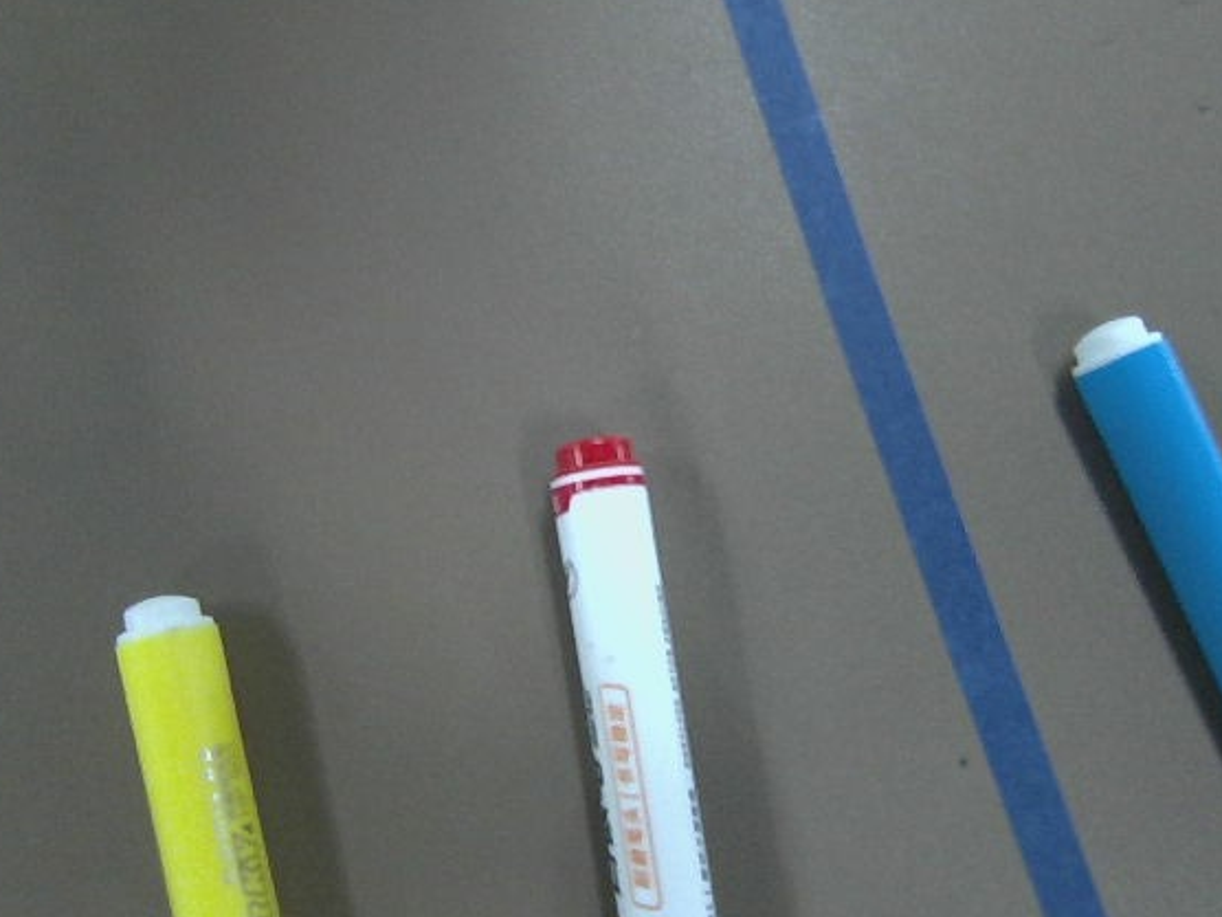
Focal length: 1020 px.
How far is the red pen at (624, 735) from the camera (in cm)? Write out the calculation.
Actual span ≈ 1.5 cm
Edges: (592, 741), (685, 726)
Span in the image = √((685 − 592)² + (741 − 726)²) = 94 px
Distance from the camera = focal length × actual span ÷ span in the image = 1020 × 1.5 ÷ 94 = 16.3 cm
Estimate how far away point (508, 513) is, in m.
0.18
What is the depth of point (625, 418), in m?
0.18
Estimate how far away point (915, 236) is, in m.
0.18
